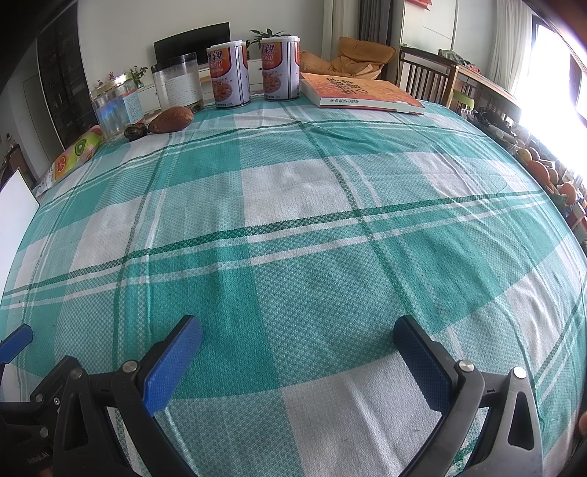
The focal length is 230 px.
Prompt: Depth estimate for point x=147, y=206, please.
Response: 16.7 centimetres

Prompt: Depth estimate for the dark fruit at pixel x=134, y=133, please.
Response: 25.5 centimetres

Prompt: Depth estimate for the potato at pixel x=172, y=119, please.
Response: 24.3 centimetres

